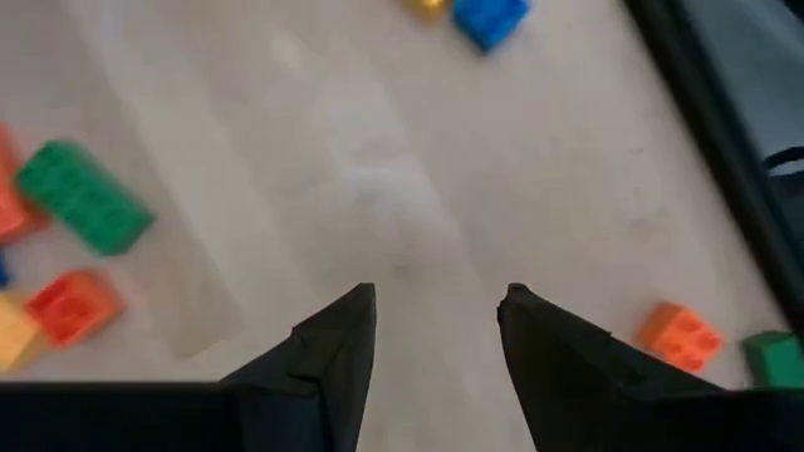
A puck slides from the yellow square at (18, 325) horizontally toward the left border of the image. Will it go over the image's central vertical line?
no

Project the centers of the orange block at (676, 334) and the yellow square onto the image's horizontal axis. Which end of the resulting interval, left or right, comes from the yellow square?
left

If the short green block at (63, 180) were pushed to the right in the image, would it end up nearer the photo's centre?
yes

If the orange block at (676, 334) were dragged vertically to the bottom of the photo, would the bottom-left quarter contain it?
no

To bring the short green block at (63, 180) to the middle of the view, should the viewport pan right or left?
left

